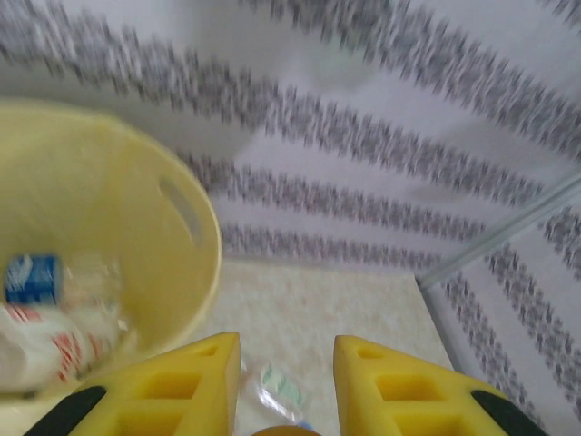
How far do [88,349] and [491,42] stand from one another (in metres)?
0.554

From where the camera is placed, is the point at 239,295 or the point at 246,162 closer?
the point at 246,162

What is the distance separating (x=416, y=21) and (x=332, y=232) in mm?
399

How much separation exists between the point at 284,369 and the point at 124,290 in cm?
30.1

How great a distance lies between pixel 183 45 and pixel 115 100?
9.9 cm

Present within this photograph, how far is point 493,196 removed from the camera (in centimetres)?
69.9

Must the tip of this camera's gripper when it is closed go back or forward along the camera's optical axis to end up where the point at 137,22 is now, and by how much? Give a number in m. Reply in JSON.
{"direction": "forward", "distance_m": 0.235}

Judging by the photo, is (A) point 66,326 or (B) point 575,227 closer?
(A) point 66,326

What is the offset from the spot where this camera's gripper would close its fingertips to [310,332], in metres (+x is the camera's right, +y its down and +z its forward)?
(0.048, 0.180, 0.590)

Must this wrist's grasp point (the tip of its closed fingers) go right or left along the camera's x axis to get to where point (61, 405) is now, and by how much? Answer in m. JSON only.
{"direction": "left", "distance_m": 0.038}

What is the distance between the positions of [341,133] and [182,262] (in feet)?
0.890

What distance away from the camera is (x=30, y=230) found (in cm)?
42.1

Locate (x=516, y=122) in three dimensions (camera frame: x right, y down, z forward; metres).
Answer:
(0.354, -0.150, 0.537)

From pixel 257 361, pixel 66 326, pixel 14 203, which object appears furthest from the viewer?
pixel 257 361

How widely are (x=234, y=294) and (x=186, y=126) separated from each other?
0.336 m

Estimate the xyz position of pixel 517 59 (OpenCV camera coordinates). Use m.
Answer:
(0.295, -0.204, 0.445)

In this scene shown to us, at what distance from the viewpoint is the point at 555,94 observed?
504 millimetres

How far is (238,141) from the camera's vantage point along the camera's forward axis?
0.467 m

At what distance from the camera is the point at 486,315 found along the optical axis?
0.806m

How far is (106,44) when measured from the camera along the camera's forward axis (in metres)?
0.339

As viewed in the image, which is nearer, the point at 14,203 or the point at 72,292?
the point at 14,203

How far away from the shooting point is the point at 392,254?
2.700ft

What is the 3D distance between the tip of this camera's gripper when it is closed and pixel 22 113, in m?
0.349

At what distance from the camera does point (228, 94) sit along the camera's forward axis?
409 millimetres

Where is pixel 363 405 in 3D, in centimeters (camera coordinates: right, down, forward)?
(1.4, 3.2, 6.2)

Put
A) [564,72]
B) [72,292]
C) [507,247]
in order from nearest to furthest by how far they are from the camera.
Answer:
[72,292] < [564,72] < [507,247]

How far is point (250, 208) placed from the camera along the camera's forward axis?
1.925 ft
